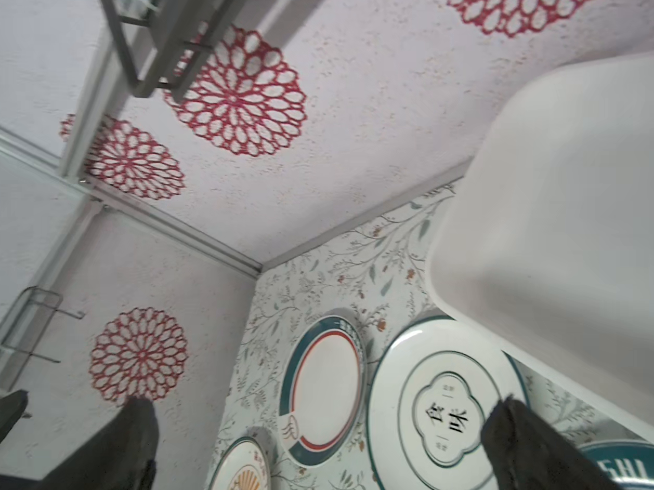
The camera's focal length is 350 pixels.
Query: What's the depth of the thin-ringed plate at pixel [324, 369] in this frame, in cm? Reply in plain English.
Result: The thin-ringed plate at pixel [324, 369] has a depth from the camera of 51.2 centimeters.
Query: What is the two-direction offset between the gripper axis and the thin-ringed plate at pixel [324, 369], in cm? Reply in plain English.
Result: To line the gripper up with the thin-ringed plate at pixel [324, 369] in its own frame, it should move 1.0 centimeters to the left and 31.8 centimeters down.
